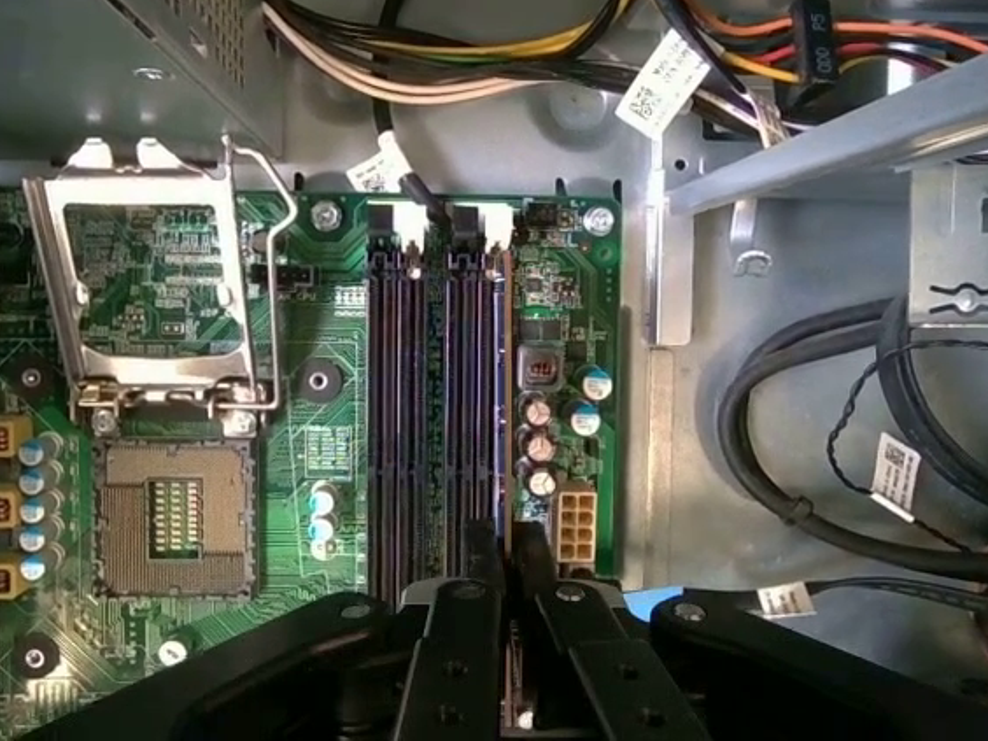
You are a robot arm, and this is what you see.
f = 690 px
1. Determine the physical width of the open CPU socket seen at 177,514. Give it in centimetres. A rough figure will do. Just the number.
4
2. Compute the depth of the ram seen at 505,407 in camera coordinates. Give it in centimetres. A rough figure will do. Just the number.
17
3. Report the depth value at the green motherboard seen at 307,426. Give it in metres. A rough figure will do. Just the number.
0.18
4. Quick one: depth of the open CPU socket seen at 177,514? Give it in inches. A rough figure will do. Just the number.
7
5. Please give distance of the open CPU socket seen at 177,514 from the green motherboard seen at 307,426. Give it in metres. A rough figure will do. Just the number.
0.04
